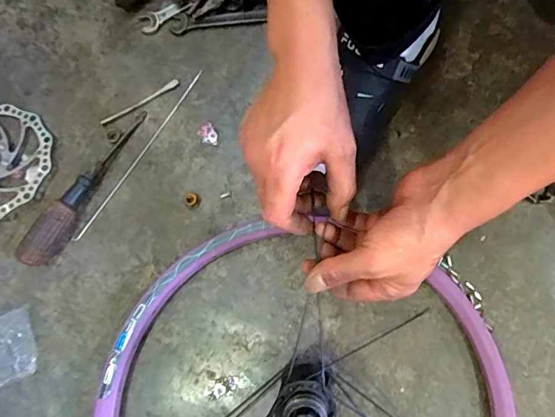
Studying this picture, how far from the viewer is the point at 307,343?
18.66 inches

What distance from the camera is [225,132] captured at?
54.4 centimetres

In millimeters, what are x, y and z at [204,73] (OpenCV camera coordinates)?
(-90, -171, 570)

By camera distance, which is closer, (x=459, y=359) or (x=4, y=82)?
(x=459, y=359)

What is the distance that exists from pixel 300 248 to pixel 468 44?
327 millimetres

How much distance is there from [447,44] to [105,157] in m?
0.447

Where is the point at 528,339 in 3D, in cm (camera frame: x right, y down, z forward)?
(26.7, 13.9, 44.5)

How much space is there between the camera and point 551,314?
1.471 feet

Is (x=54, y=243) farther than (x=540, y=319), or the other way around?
(x=54, y=243)

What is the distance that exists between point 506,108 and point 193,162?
36.5 centimetres

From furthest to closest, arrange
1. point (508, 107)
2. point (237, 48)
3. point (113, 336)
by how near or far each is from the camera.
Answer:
point (237, 48) > point (113, 336) > point (508, 107)

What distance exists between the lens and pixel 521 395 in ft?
1.427

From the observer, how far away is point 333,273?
0.347 meters

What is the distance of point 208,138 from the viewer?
0.546 meters

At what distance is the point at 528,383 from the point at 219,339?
333mm

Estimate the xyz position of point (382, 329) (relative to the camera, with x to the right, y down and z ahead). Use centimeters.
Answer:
(11.5, 13.0, 46.8)

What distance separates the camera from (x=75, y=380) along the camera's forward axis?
49.9 centimetres

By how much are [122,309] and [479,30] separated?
0.541 meters

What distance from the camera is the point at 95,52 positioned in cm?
60.1

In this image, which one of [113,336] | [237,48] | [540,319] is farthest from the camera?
[237,48]

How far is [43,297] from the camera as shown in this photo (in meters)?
0.523

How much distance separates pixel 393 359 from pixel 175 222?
290 millimetres

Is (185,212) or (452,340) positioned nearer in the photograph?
(452,340)
